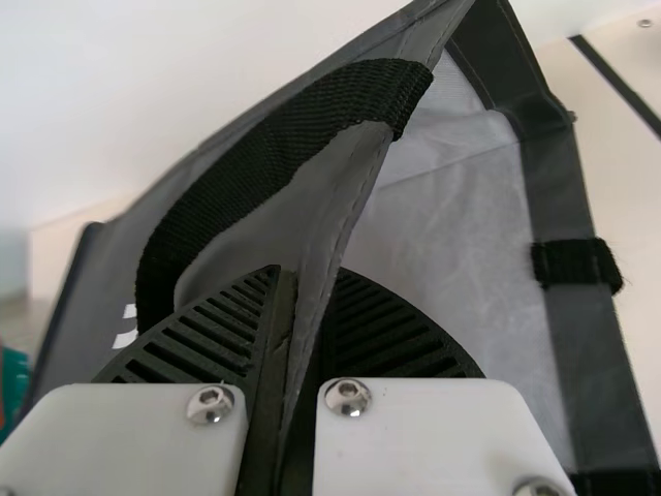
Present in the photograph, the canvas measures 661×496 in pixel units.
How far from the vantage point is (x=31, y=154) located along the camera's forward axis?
1.426ft

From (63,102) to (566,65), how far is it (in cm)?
59.5

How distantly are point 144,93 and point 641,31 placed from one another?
24.65 inches

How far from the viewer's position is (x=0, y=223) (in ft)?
1.65

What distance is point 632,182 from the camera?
44.5 centimetres

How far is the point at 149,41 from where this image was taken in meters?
0.37

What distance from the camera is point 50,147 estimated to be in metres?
0.43

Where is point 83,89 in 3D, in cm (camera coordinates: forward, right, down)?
(39.2, -24.3, -15.0)

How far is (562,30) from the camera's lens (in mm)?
527

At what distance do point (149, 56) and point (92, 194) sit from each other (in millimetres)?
217

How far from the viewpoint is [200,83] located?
0.43 m

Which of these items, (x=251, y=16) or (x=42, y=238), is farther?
(x=42, y=238)

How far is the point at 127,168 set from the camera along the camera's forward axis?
0.49 metres

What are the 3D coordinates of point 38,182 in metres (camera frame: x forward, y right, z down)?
(0.468, -0.343, -0.069)

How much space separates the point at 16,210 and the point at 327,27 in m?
0.43

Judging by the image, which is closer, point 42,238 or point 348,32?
point 348,32

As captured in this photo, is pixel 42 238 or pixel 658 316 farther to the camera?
pixel 42 238

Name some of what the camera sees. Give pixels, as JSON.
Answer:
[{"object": "bag", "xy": [465, 206]}]
